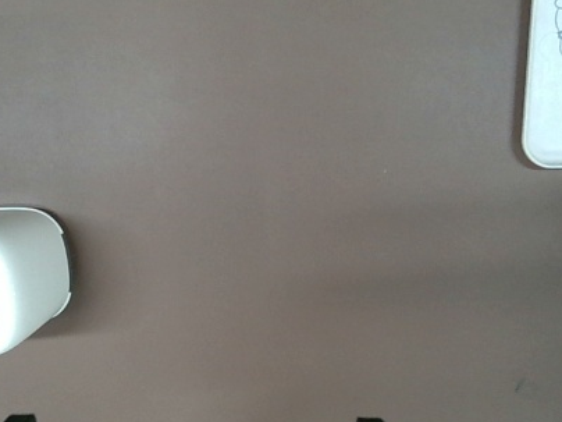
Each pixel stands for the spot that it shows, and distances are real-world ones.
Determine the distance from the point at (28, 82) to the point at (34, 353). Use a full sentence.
The distance from the point at (28, 82) to the point at (34, 353) is 323 millimetres.
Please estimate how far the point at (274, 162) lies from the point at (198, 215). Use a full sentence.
The point at (274, 162) and the point at (198, 215) sit about 108 millimetres from each other.
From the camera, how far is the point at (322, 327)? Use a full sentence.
From where the picture was taken, the point at (322, 327) is about 653 millimetres away.
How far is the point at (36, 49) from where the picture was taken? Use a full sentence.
The point at (36, 49) has a depth from the camera of 595 millimetres.
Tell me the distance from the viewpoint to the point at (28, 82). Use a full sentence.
From the look of it, the point at (28, 82) is 597 millimetres from the camera.
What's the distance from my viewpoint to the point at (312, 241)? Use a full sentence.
Seen from the camera, the point at (312, 241) lies at a depth of 641 millimetres.
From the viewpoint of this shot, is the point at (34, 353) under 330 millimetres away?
no
